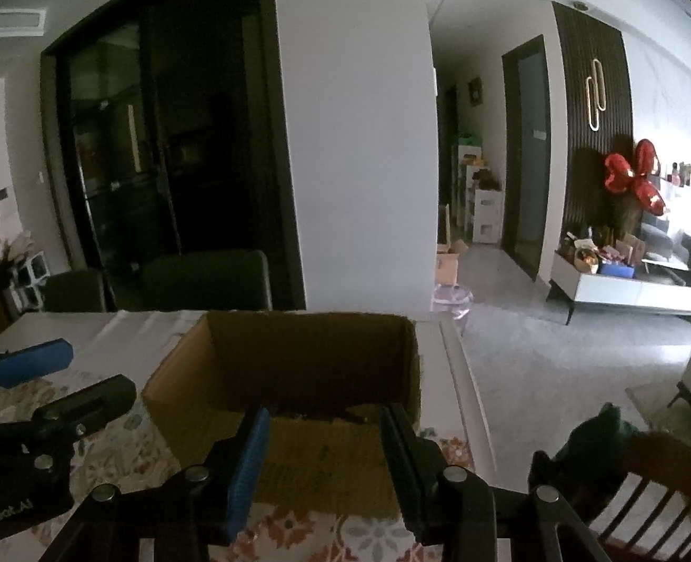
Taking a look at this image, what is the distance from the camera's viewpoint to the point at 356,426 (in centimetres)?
19.6

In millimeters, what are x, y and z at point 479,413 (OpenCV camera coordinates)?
(182, 170, 380)

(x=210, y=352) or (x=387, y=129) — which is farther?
(x=387, y=129)

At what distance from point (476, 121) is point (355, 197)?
323.1 cm

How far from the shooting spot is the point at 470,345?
1716 mm

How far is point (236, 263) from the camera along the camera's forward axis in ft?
2.33

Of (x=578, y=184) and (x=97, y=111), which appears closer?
(x=97, y=111)

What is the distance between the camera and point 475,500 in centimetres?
5.9

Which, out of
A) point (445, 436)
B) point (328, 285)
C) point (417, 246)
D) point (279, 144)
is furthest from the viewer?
point (328, 285)

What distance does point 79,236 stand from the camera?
1.55 meters

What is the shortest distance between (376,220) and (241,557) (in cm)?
126.4

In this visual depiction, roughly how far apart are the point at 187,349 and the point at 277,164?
3.698ft

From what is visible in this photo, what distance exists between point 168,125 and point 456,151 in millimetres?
3251

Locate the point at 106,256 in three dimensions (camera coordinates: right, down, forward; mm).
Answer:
(-1494, -207, 1643)

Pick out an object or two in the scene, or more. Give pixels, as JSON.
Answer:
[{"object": "wooden chair", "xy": [662, 489]}]

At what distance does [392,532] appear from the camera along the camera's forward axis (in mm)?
242

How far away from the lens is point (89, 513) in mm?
44

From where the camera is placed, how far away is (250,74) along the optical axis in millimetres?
1237
